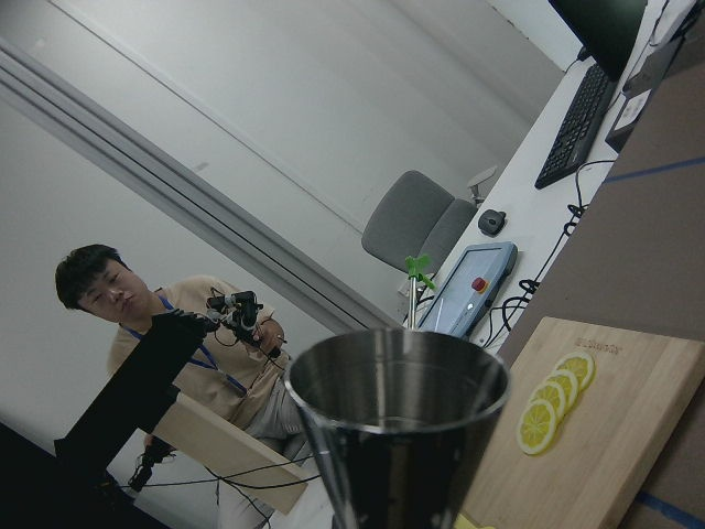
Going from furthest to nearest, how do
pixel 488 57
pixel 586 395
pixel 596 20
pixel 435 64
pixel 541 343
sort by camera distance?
pixel 435 64 > pixel 488 57 > pixel 596 20 > pixel 541 343 > pixel 586 395

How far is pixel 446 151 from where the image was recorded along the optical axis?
2.856 m

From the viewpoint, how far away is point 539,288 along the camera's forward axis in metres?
0.759

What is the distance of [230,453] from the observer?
48.90 inches

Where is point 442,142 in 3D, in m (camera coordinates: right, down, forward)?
(0.496, -0.694, 2.850)

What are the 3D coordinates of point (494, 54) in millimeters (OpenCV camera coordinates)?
(653, -986, 2372)

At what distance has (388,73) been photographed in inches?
109.43

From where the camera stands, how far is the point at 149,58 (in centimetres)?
246.7

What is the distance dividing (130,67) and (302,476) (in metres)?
2.096

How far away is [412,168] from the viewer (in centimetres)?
280.3

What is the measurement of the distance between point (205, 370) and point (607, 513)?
1443 millimetres

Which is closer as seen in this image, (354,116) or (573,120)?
(573,120)

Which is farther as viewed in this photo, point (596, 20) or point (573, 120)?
point (573, 120)

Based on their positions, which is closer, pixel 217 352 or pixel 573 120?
pixel 573 120

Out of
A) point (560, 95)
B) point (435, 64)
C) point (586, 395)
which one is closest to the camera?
point (586, 395)

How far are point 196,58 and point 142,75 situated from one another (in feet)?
0.887

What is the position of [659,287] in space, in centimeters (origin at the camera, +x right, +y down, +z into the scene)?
(33.4, 2.1, 55.8)

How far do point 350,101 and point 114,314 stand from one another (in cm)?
169.0

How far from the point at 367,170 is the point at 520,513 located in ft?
7.736

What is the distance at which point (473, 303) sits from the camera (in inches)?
42.56

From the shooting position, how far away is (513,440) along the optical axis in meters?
0.574

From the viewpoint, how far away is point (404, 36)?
8.251ft

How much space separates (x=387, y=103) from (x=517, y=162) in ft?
4.756
